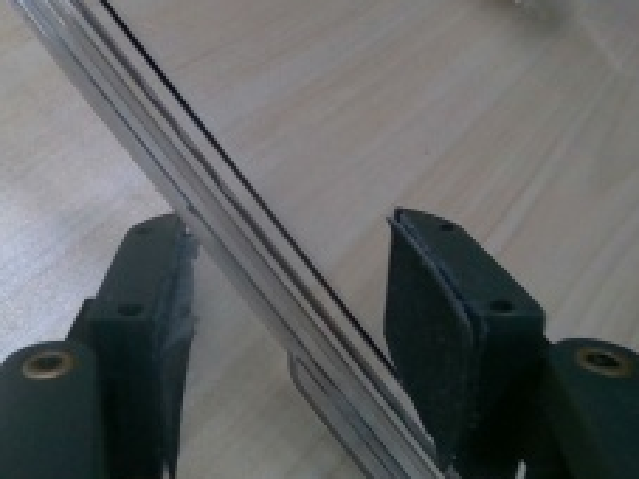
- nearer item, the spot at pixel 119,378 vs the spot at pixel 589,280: The spot at pixel 119,378
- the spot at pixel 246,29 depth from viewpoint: 16 cm
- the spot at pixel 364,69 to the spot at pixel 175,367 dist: 11 cm
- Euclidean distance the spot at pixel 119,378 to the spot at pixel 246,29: 11 cm
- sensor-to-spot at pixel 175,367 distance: 8 cm
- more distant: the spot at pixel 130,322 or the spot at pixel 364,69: The spot at pixel 364,69
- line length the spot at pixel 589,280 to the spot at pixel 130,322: 14 cm
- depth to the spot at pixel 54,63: 12 cm
